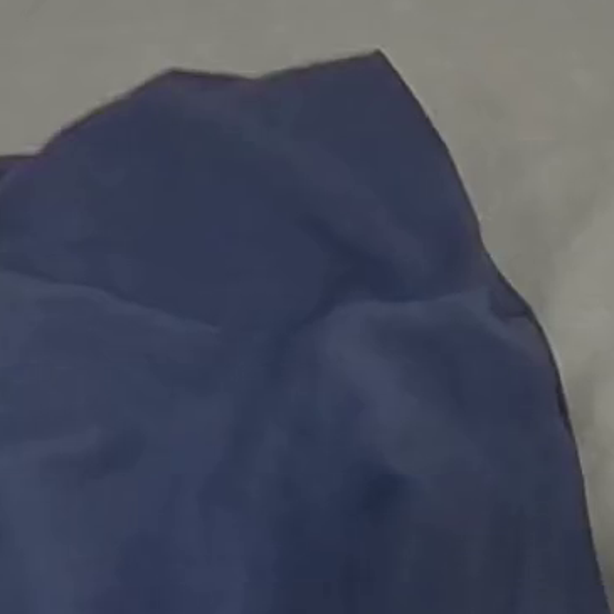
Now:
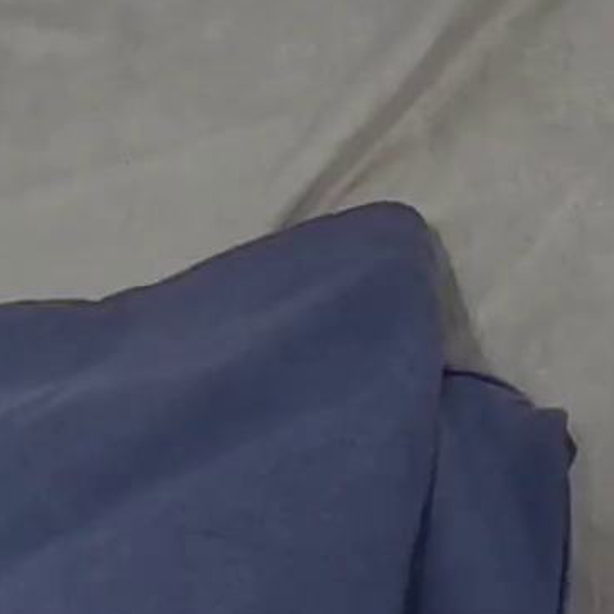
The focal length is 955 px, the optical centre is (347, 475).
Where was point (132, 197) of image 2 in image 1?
out of view
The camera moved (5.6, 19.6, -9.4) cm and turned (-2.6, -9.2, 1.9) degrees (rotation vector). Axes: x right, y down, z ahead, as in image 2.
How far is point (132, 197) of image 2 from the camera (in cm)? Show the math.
Match in image 1: out of view, so can't triangulate
Depth ≈ 26.6 cm
